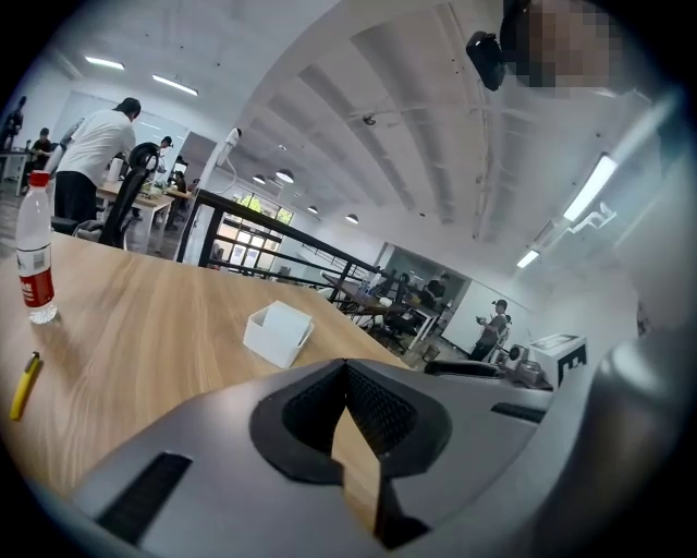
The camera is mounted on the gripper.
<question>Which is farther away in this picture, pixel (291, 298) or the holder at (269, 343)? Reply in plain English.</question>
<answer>Pixel (291, 298), it's more distant.</answer>
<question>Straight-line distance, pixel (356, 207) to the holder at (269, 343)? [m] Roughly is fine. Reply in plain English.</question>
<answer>Approximately 5.9 m.</answer>
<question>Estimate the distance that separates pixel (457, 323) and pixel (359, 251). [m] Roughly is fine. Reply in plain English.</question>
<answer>~3.7 m</answer>
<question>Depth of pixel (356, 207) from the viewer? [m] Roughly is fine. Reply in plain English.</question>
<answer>About 5.6 m.</answer>
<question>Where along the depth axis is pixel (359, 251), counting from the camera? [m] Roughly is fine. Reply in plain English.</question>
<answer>Approximately 5.4 m.</answer>
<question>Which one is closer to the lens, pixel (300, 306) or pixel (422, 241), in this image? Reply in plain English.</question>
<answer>Pixel (300, 306) is closer to the camera.</answer>
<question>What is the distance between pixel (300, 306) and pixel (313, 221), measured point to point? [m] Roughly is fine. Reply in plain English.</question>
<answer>Around 5.6 m, point to point.</answer>
